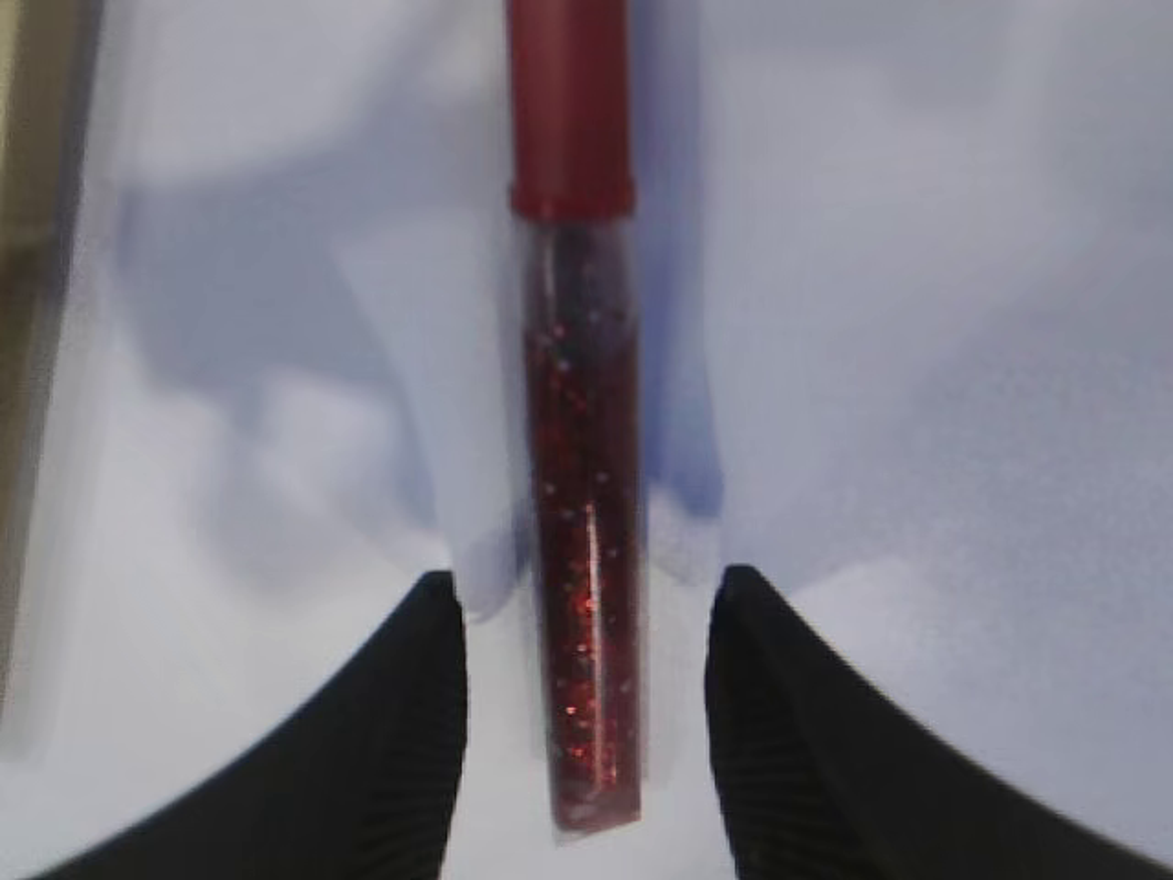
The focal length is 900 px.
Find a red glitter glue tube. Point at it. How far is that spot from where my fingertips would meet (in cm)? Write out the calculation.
Where the fingertips would meet: at (581, 595), depth: about 12.1 cm
Red glitter glue tube: at (581, 461), depth: about 10.8 cm
Forward = object depth - fingertip depth = 10.8 - 12.1 = -1.3 cm
Right of the fingertips: about 0.0 cm
Down from the fingertips: about -1.9 cm
Distance = sqrt(forward^2 + right^2 + down^2) = sqrt((-1.3)^2 + 0.0^2 + (-1.9)^2) = 2.3 cm
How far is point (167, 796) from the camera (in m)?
0.15
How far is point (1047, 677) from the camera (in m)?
0.13
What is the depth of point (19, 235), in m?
0.10
